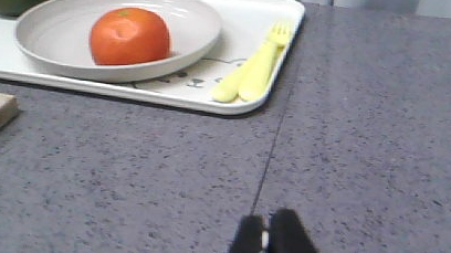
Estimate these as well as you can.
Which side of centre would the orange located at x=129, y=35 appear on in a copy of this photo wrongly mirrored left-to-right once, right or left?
Right
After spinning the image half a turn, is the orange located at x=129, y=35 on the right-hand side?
Yes
